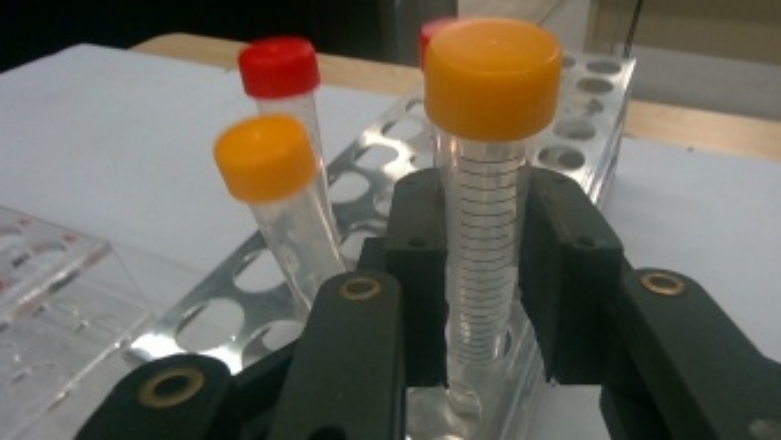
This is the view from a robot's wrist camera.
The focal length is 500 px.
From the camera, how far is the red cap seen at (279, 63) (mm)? Approximately 133 mm
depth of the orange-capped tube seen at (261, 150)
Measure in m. Approximately 0.108 m
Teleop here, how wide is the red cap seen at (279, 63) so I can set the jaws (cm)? Approximately 2.0 cm
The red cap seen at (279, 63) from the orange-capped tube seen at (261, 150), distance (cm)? Approximately 3.7 cm
